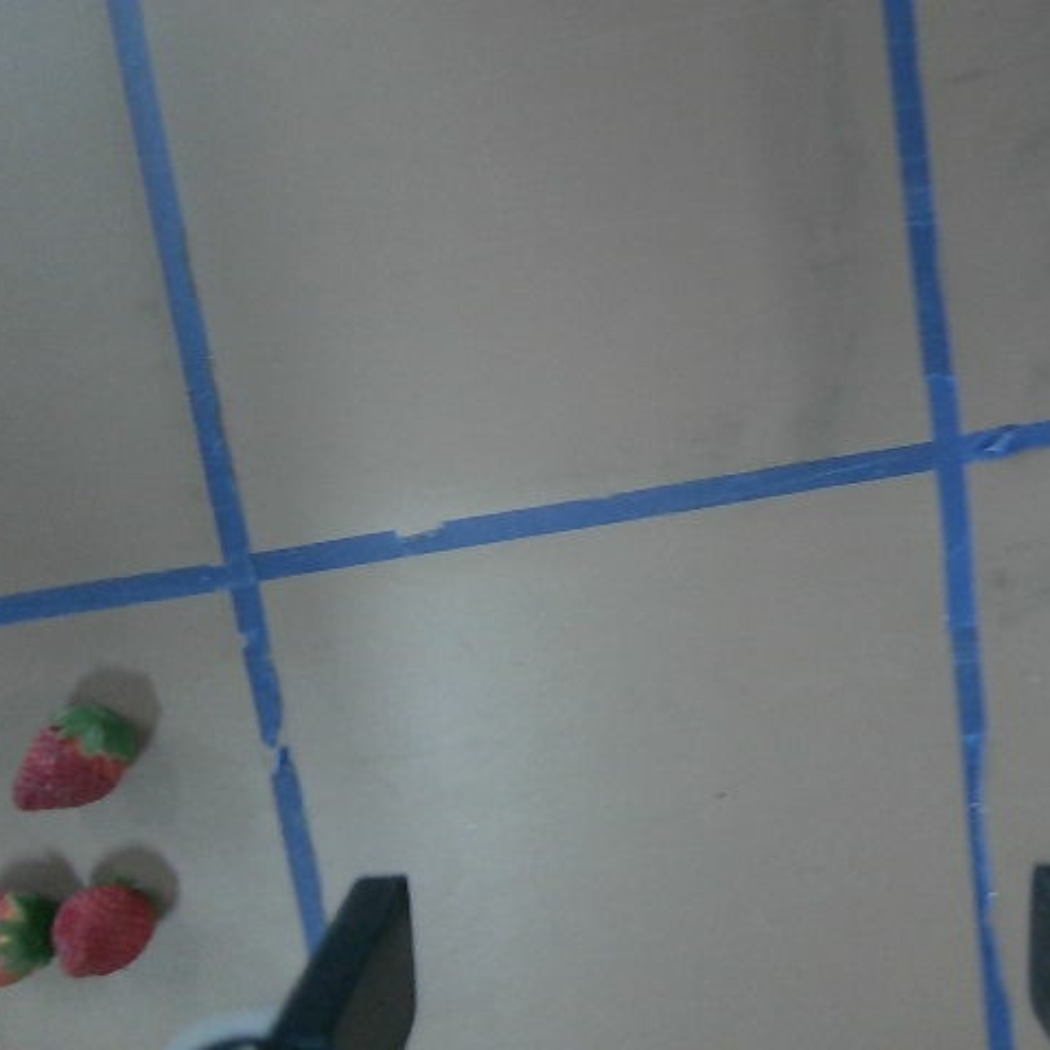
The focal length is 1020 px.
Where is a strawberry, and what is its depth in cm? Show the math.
Location: (82, 753)
Edge pixels: (36, 737), (110, 791)
Size in the image = √((110 − 36)² + (791 − 737)²) = 92 px
Actual size ≈ 2.9 cm
Distance = focal length × actual size / size in the image = 1020 × 2.9 / 92 = 32.2 cm
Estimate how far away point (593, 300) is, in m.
0.335
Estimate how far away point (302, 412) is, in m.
0.338
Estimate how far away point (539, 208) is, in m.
0.330
